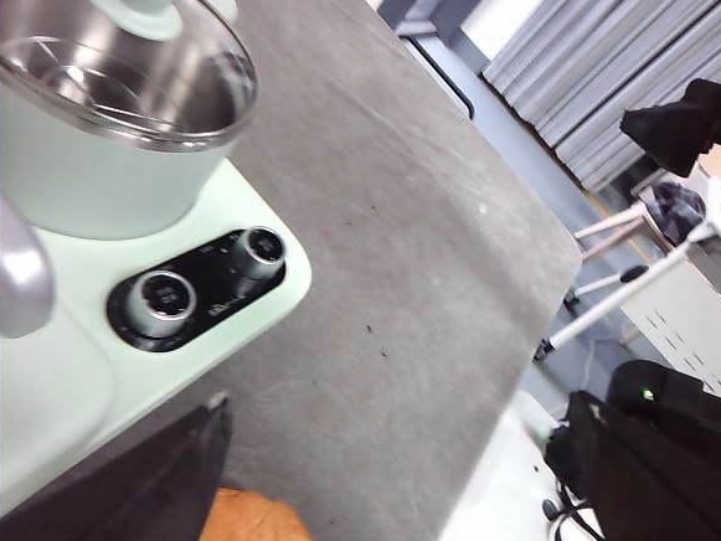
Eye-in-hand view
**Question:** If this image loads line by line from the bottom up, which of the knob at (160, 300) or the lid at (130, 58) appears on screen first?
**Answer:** the knob

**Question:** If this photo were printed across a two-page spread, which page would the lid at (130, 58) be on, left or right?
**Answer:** left

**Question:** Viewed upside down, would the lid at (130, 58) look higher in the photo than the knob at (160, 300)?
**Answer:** no

